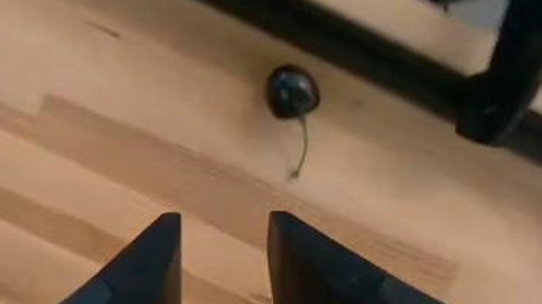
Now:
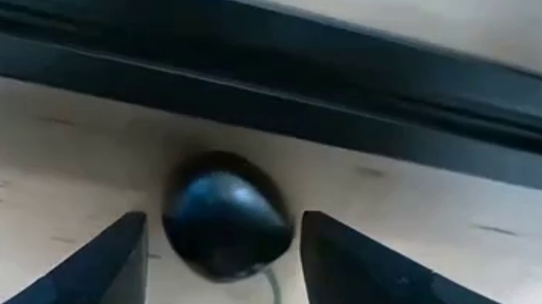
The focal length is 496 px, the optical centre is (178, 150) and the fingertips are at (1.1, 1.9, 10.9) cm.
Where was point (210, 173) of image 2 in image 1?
[290, 72]
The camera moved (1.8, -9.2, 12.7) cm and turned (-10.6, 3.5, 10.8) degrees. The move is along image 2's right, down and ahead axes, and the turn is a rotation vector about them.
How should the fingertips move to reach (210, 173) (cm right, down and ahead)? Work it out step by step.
Same point in image 1: (290, 72)
Lens distortion: small
Without the rotation = (290, 72) rotated by (10.6, -3.5, -10.8) degrees = (238, -42)
Shift in y = -42 - 173 = -215 px
Pixels from centre = -42 - 150 = -192 px
Depth = (focal length * move down - pixels from centre * move ahead) / shift = (496 * (-9.2) - (-192) * 12.7) / (-215) = (-4563.2 - (-2438.4)) / (-215) = -2124.8 / (-215) = 9.9 cm
Right of the camera = (x - centre x) * depth / focal length = (210 - 178) * 9.9 / 496 = 0.6 cm
Down from the camera = (y - centre y) * depth / focal length = (173 - 150) * 9.9 / 496 = 0.5 cm
From the fingertips = (right, down, depth) - fingertips = (0.6, 0.5, 9.9) - (1.1, 1.9, 10.9) = (-0.5, -1.4, -1.0) cm
If I closed now, would that point be between the fingertips? maybe
